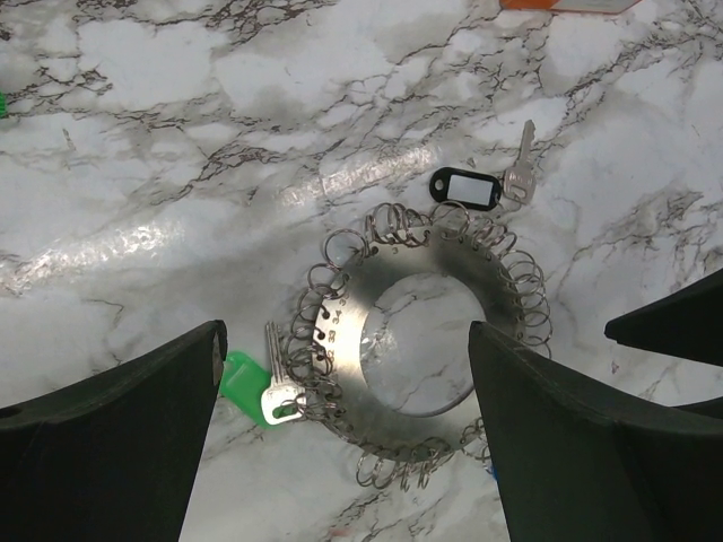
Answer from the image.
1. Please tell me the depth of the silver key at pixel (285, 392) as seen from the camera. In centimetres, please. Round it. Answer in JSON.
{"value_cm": 24}
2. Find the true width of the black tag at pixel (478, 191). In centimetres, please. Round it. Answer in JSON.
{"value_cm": 2}
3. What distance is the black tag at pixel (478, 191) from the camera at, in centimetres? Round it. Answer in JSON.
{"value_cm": 27}
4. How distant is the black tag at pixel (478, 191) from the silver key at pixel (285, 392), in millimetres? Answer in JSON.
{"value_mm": 163}
